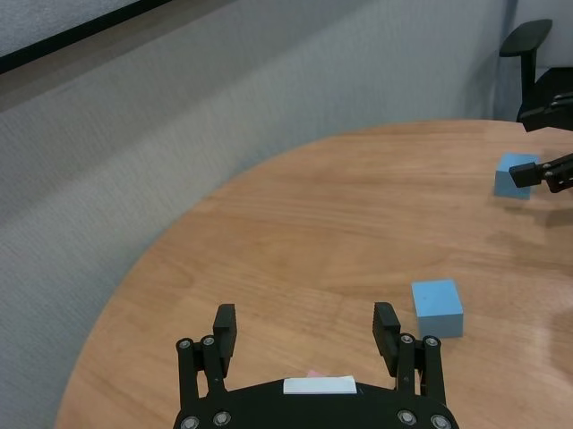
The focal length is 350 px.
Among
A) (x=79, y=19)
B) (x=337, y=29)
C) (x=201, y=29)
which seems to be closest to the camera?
(x=79, y=19)

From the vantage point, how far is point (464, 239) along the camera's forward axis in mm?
318

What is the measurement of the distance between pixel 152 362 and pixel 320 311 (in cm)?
16.1

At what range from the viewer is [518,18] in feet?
3.484

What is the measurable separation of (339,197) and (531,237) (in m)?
0.194

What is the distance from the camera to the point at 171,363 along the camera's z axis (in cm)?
31.4

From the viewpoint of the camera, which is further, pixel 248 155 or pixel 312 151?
pixel 248 155

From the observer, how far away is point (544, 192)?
1.080 feet

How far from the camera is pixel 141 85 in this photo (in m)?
0.413

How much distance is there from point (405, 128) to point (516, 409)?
0.371m

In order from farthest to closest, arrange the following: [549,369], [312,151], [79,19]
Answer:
[312,151]
[79,19]
[549,369]

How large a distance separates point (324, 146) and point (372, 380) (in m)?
0.351

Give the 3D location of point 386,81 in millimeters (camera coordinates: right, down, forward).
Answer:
(224, -294, 753)

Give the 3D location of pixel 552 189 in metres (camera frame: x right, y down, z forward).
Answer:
(0.207, -0.022, 0.266)

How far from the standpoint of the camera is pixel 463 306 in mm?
271

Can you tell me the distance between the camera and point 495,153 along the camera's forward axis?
392 millimetres

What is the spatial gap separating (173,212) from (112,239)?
0.284 feet

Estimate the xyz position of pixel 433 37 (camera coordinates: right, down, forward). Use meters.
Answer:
(0.363, -0.435, 0.835)

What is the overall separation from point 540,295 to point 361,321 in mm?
133

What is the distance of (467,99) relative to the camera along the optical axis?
107.8cm

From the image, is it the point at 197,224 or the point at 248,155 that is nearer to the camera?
the point at 197,224

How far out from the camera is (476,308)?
26.6 centimetres

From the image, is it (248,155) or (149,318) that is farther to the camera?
(248,155)
